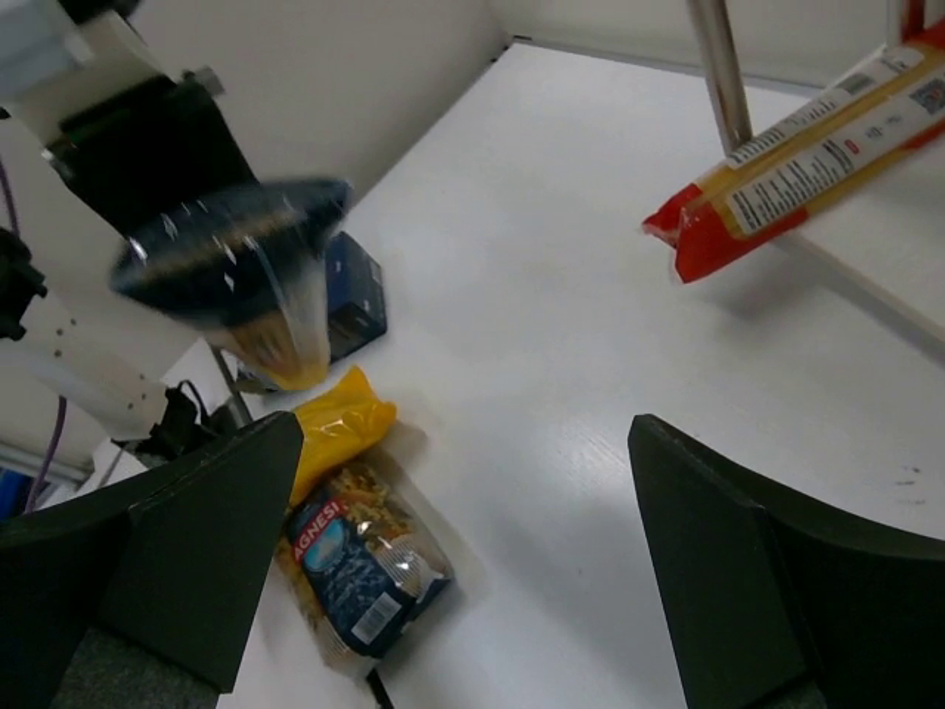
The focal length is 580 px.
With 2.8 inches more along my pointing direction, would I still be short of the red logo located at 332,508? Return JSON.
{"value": true}

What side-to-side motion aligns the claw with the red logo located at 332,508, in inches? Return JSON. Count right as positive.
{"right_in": -5.5}

